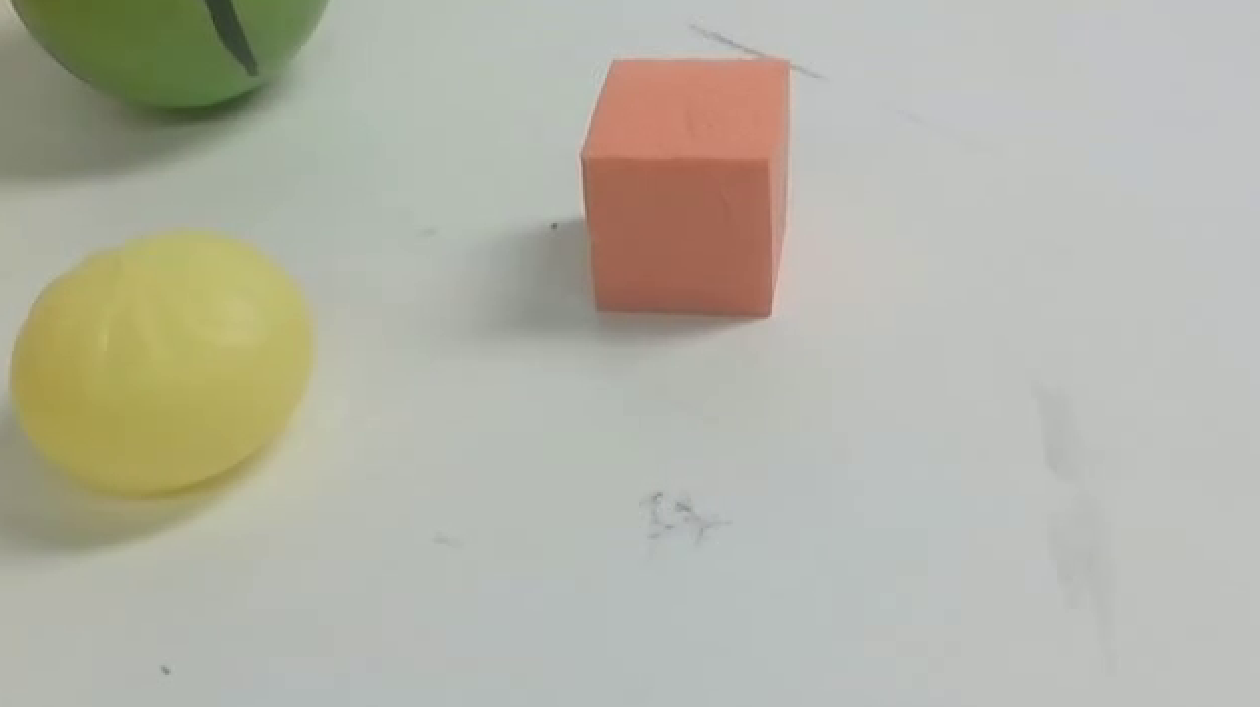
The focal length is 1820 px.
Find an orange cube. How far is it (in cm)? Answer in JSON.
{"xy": [686, 145], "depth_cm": 31.7}
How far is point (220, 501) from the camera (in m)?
0.324
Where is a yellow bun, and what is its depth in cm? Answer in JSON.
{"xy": [167, 336], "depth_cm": 30.5}
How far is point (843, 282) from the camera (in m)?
0.341
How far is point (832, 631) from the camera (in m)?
0.279
